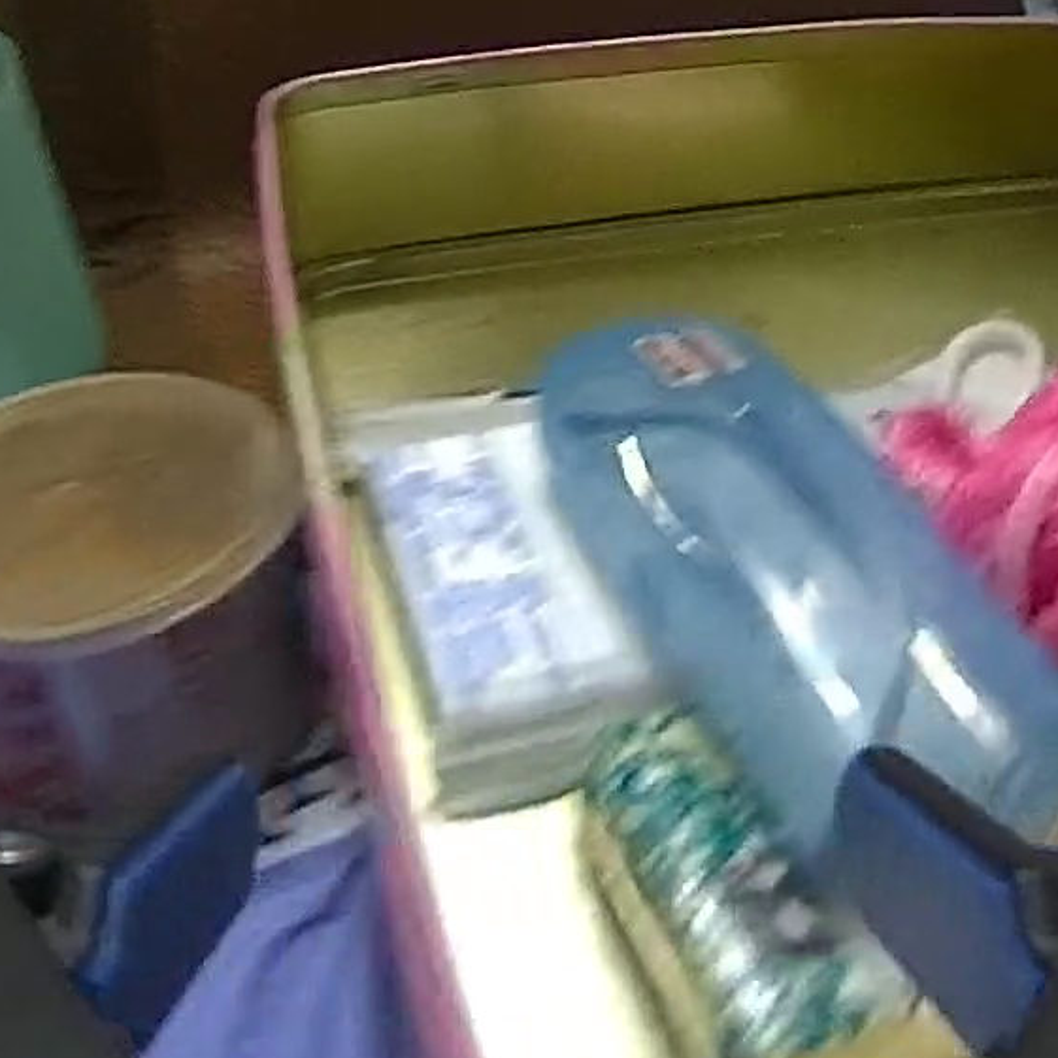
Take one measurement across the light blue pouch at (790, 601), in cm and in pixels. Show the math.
Real span: about 5.6 cm
Edges: (673, 699), (916, 498)
Span in pixels = sqrt((916 - 673)^2 + (699 - 498)^2) = 315 px
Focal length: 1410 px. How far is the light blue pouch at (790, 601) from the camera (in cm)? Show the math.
Depth = focal length * real span / span in pixels = 1410 * 5.6 / 315 = 25.1 cm
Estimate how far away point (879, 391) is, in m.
0.36
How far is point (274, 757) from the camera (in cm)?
26.8
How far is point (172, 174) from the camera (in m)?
0.42
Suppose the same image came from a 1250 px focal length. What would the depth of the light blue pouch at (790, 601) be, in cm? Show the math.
Depth = focal length * real span / span in pixels = 1250 * 5.6 / 315 = 22.2 cm
